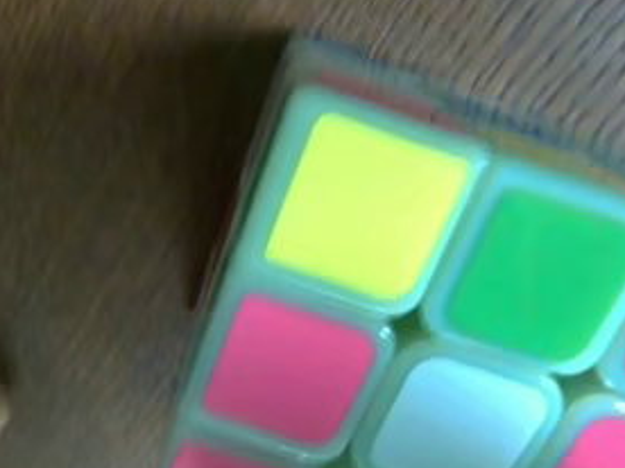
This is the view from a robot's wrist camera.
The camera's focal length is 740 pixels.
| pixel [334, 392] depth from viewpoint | 3 in. |
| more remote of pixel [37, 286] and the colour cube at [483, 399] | Pixel [37, 286]. |
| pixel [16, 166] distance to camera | 5 in. |
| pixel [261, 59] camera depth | 5 in. |
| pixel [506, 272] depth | 3 in. |
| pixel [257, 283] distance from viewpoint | 3 in. |
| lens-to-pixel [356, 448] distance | 3 in. |
